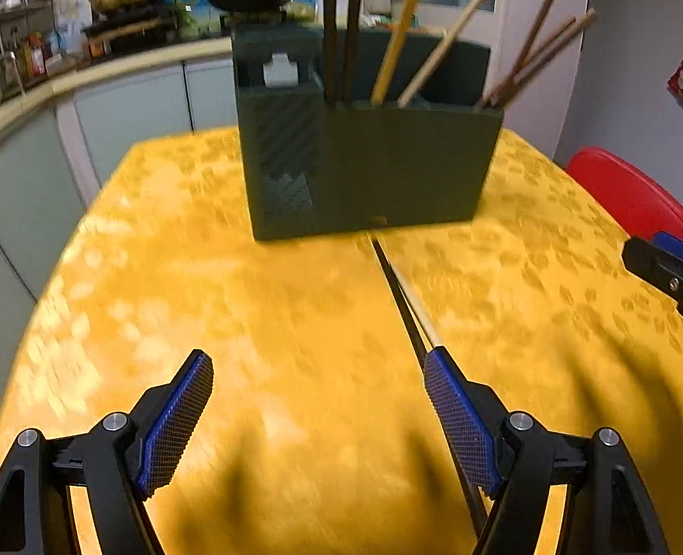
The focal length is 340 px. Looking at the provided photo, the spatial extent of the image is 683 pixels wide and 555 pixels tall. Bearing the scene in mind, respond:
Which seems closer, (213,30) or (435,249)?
(435,249)

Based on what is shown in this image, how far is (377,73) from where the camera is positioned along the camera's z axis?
8.85 inches

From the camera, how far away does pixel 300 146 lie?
21.6 cm

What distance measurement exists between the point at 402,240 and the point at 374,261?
0.037 metres

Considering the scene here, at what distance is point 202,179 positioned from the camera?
34.3cm

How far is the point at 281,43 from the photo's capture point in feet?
0.527

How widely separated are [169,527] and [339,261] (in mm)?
216

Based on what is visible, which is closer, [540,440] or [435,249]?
[540,440]

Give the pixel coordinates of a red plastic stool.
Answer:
(640, 199)

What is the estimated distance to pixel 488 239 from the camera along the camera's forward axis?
0.960ft

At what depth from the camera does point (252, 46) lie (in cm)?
16.0

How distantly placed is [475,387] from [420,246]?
0.649 feet

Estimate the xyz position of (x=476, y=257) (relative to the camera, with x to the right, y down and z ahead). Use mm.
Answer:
(117, -17, 275)

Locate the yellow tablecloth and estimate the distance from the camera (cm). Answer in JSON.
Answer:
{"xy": [267, 292], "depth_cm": 23.4}

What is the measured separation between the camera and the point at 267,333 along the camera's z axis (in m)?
0.210

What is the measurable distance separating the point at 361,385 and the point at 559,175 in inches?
17.84

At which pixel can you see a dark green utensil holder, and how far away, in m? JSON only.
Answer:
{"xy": [371, 166], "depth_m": 0.241}

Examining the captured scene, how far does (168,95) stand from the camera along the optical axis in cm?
74.7

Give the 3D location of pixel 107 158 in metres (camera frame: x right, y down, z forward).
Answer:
(-0.723, -0.369, 0.815)

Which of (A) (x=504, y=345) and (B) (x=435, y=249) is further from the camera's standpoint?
(B) (x=435, y=249)
